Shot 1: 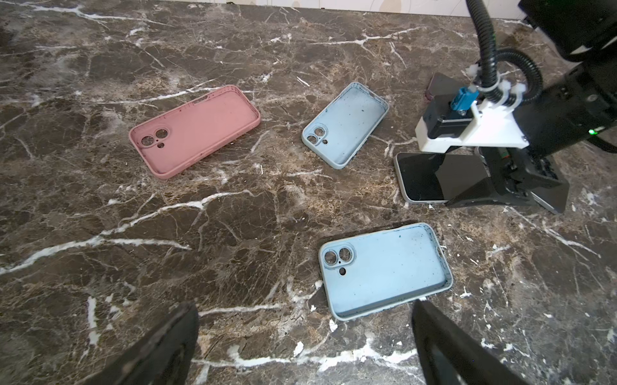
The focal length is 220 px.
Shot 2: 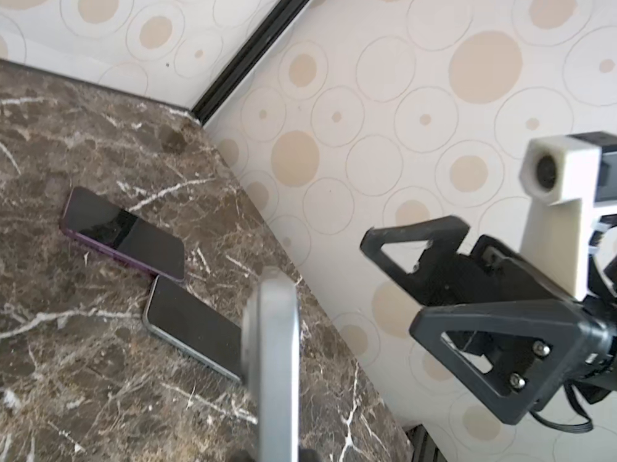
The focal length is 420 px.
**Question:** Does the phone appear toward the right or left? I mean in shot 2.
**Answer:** left

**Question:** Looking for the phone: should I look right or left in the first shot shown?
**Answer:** right

